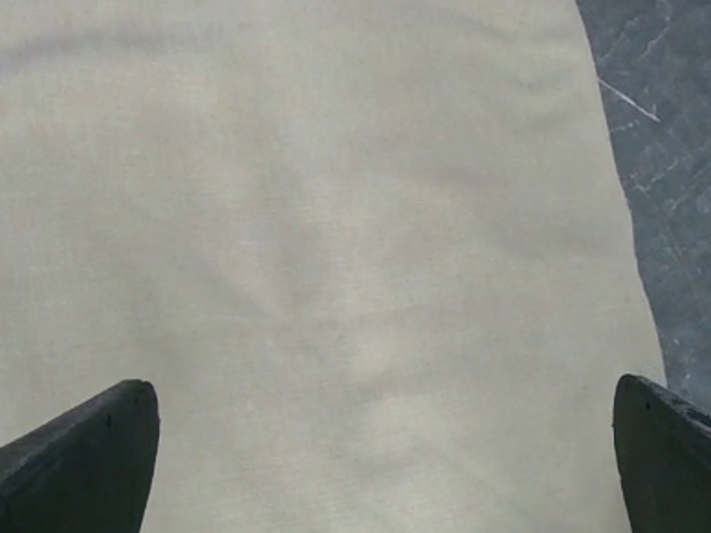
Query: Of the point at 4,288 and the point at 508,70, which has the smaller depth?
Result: The point at 4,288
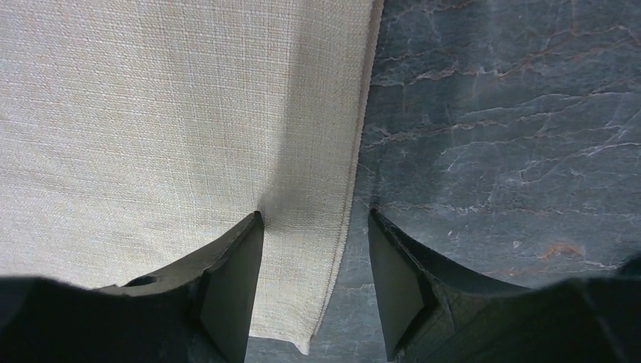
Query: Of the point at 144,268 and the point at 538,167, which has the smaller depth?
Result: The point at 538,167
